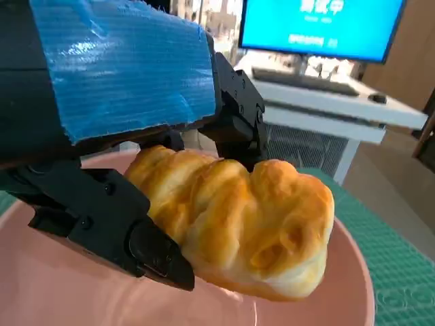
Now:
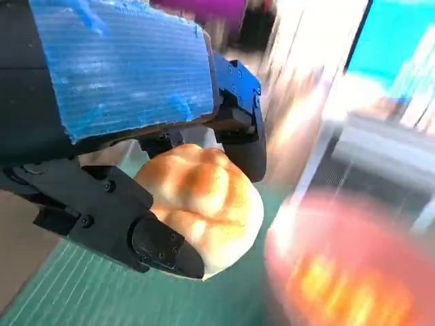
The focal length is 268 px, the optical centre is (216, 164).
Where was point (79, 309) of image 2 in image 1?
out of view
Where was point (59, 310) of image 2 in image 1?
out of view
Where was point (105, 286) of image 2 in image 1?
out of view
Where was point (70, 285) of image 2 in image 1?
out of view
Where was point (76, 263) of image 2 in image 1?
out of view
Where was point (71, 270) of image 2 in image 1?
out of view
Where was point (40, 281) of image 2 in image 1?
out of view
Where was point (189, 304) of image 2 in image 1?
out of view
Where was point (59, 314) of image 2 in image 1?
out of view
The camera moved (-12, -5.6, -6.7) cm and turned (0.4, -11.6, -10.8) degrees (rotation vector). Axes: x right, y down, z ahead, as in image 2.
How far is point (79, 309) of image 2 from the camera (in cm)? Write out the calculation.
In image 1: out of view, so can't triangulate
Depth by eye ≈ 22.6 cm
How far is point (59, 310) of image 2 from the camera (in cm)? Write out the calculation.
In image 1: out of view, so can't triangulate
Depth by eye ≈ 22.2 cm
